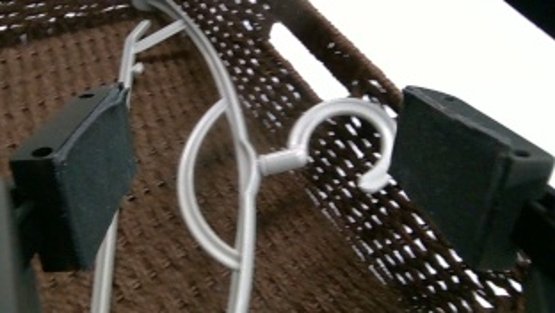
Compute the depth of the spot at (2, 244) in camera coordinates. (in mm) A rough figure will do.
It's about 57 mm away.

What's the camera's distance to the spot at (205, 120), in mm? A rough figure will do.
It's 296 mm away.

Where along the depth axis is the spot at (139, 228), counting from the camera, in mm? A rough figure will do.
I'd say 248 mm.

I want the one farther from the camera, the spot at (454, 25) or the spot at (93, 304).
The spot at (454, 25) is the more distant one.

From the camera's point of view, is the spot at (4, 79) or the spot at (365, 0) farther away?
The spot at (365, 0), I'd say.

The spot at (365, 0) and the spot at (93, 304): distance, in mm? A rough figure will do.
It comes to 472 mm.

Please determine how far apart the spot at (4, 79) and the spot at (205, 120) are. (in mm) A rough figure will do.
Best guess: 156 mm.

